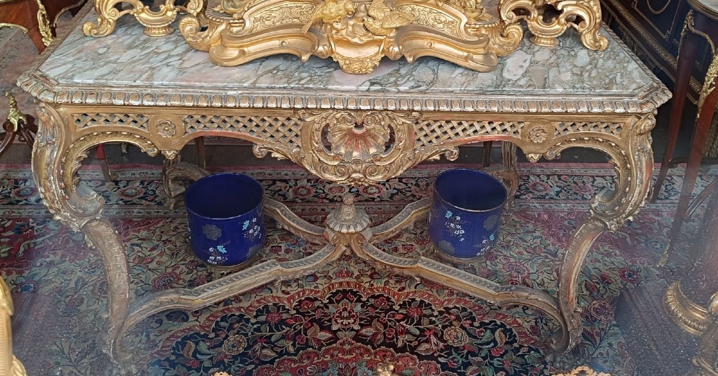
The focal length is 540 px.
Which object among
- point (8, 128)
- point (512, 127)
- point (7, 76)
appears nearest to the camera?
point (512, 127)

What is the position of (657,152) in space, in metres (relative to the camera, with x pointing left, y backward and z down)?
(-1.38, -2.52, -0.16)

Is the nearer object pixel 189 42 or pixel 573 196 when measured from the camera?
pixel 189 42

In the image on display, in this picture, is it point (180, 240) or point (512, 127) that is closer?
point (512, 127)

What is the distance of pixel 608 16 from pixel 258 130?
2806 millimetres

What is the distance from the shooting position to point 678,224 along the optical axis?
6.18 feet

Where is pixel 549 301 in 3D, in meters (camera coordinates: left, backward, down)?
(-0.54, -1.55, 0.32)

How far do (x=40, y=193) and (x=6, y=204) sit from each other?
1.04 m

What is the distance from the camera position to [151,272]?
181 centimetres

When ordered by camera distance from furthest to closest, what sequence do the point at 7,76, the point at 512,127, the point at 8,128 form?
the point at 7,76 > the point at 8,128 > the point at 512,127

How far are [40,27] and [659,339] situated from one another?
2153mm

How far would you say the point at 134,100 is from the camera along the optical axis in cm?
114

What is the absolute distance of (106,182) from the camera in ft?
7.19

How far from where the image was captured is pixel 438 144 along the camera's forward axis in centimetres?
124

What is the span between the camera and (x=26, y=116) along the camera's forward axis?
1.97 meters

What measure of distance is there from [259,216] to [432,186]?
69cm

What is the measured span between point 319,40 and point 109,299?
0.88 metres

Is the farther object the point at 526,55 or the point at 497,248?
the point at 497,248

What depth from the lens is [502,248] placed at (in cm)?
196

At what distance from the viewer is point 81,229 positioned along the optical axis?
131cm

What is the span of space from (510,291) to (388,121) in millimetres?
712

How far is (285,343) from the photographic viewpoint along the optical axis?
160cm

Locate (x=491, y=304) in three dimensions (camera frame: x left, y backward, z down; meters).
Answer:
(-0.42, -1.75, 0.37)
